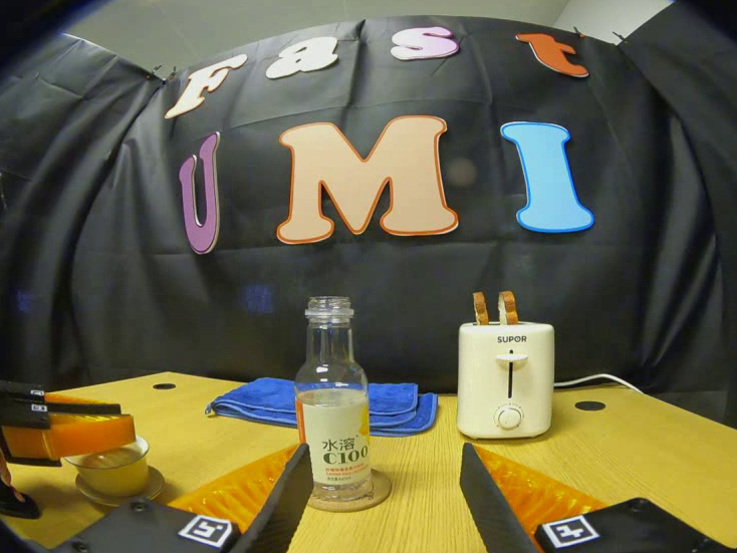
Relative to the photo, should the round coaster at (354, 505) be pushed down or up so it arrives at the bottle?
up

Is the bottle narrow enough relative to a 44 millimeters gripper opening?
no

